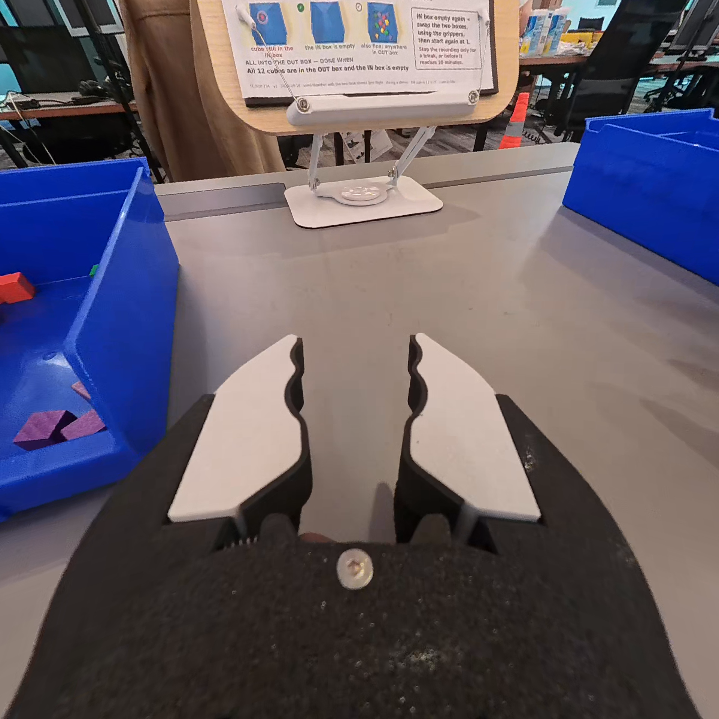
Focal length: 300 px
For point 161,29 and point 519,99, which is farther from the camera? point 519,99
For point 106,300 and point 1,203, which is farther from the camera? point 1,203
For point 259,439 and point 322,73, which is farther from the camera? point 322,73
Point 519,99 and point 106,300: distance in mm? about 2023 millimetres
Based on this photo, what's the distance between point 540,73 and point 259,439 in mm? about 3391 millimetres
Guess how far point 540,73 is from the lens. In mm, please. about 2274 millimetres
